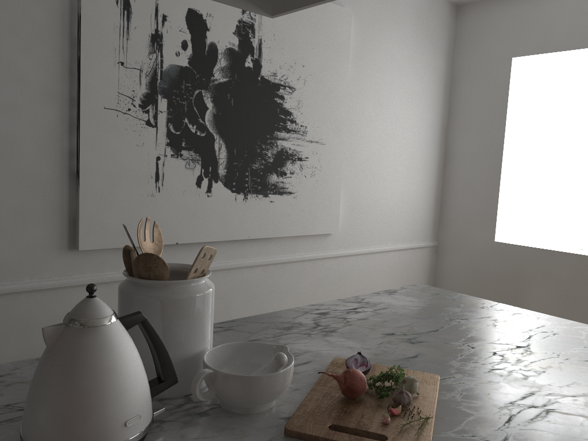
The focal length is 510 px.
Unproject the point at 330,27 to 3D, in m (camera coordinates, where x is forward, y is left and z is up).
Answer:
(2.88, -0.21, 1.09)

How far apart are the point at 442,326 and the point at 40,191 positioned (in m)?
1.59

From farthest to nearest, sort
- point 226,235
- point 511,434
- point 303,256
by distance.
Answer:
point 303,256
point 226,235
point 511,434

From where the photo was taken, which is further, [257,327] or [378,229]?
[378,229]

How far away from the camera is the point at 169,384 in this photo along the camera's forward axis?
80 centimetres

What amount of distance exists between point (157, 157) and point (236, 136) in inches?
17.5

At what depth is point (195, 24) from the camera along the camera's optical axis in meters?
2.33

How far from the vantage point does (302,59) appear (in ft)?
9.10

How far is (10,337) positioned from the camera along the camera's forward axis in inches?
78.9

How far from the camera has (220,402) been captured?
87 centimetres

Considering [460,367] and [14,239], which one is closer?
[460,367]

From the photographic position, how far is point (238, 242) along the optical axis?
2681mm

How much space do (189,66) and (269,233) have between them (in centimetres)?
95

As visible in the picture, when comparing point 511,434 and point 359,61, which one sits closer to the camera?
point 511,434

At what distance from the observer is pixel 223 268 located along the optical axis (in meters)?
2.62

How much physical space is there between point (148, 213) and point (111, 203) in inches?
6.8

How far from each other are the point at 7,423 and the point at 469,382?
831 mm

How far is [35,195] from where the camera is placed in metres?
2.00

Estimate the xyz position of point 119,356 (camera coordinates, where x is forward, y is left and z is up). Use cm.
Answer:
(70, 24, -19)

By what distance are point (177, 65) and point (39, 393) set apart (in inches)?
74.0

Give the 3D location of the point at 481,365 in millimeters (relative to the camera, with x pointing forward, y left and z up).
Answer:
(1124, -414, -320)

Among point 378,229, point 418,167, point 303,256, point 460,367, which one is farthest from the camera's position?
point 418,167

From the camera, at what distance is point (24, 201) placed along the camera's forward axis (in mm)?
1981
